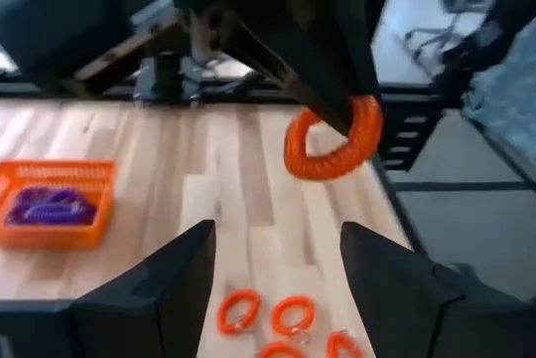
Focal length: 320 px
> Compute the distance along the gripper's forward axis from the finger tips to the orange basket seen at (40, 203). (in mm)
I'd say 270 millimetres.
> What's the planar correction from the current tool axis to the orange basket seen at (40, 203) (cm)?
Go 28 centimetres left and 11 centimetres down.
